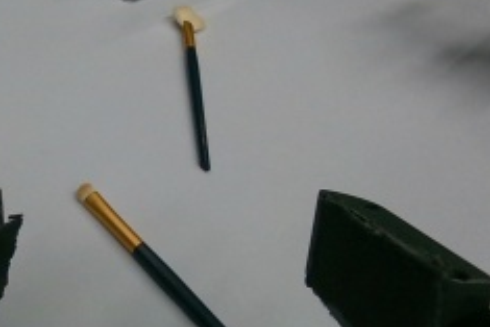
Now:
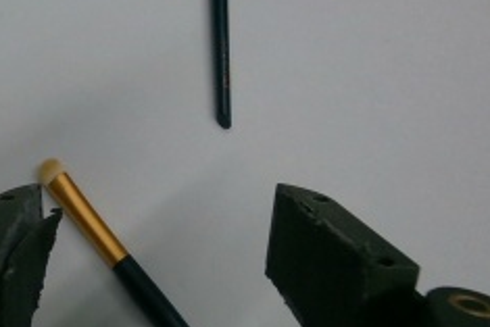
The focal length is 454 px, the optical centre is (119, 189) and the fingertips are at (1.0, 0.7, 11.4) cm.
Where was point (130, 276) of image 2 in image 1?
[149, 261]
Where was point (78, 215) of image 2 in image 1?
[105, 215]
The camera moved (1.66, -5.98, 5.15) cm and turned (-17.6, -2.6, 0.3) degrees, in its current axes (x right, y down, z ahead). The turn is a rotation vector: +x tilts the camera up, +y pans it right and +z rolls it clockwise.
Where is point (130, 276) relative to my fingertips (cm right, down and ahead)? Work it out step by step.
Match in image 1: (149, 261)
Lens distortion: small
Corrected for the turn = (149, 261) rotated by (17.6, 2.6, -0.3) degrees = (170, 120)
Parallax in y = 120 - 276 = -156 px
Pixels from centre = 120 - 189 = -69 px
Depth = (focal length * move down - pixels from centre * move ahead) / parallax = (454 * (-5.98) - (-69) * 5.15) / (-156) = (-2714.92 - (-355.35)) / (-156) = -2359.57 / (-156) = 15.1 cm
Right of the camera = (x - centre x) * depth / focal length = (130 - 119) * 15.1 / 454 = 0.4 cm
Down from the camera = (y - centre y) * depth / focal length = (276 - 189) * 15.1 / 454 = 2.9 cm
Offset = (right, down, depth) - fingertips = (0.4, 2.9, 15.1) - (1.0, 0.7, 11.4) = (-0.6, 2.2, 3.7) cm
Would the fingertips close on that exact spot? no
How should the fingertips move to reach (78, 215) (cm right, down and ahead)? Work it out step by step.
Match in image 1: (105, 215)
Lens distortion: small
Corrected for the turn = (105, 215) rotated by (17.6, 2.6, -0.3) degrees = (125, 73)
Parallax in y = 73 - 215 = -142 px
Pixels from centre = 73 - 189 = -116 px
Depth = (focal length * move down - pixels from centre * move ahead) / parallax = (454 * (-5.98) - (-116) * 5.15) / (-142) = (-2714.92 - (-597.4)) / (-142) = -2117.52 / (-142) = 14.9 cm
Right of the camera = (x - centre x) * depth / focal length = (78 - 119) * 14.9 / 454 = -1.3 cm
Down from the camera = (y - centre y) * depth / focal length = (215 - 189) * 14.9 / 454 = 0.9 cm
Offset = (right, down, depth) - fingertips = (-1.3, 0.9, 14.9) - (1.0, 0.7, 11.4) = (-2.3, 0.2, 3.5) cm
Would the fingertips close on that exact spot? no
